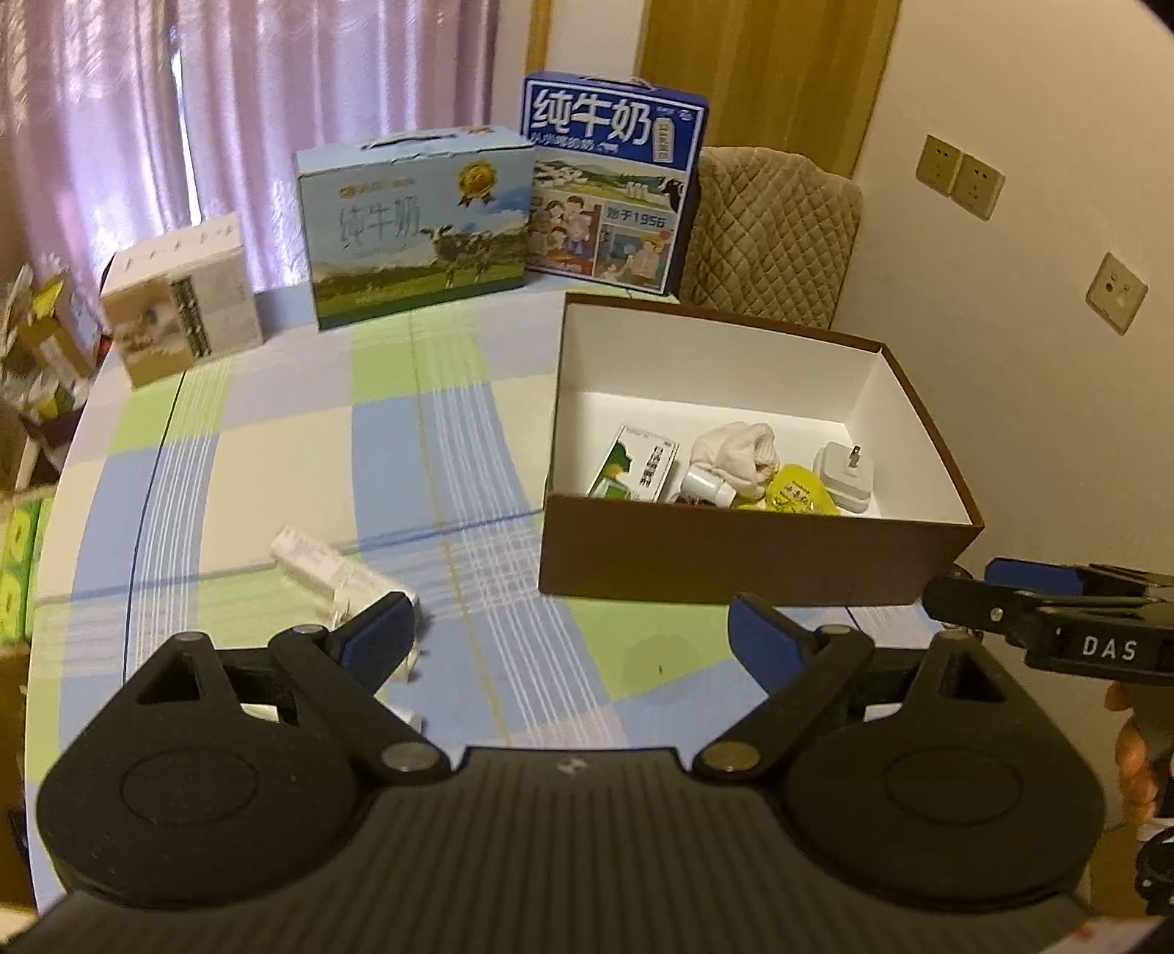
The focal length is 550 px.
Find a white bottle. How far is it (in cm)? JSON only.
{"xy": [708, 485], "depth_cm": 46.7}
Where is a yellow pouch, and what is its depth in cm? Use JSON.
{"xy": [795, 496], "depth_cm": 47.2}
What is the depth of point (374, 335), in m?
0.606
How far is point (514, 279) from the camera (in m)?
0.688
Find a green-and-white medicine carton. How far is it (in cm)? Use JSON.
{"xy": [636, 463], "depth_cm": 46.7}
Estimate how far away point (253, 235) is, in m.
1.255
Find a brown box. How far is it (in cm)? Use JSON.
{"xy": [734, 557], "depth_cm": 36.2}
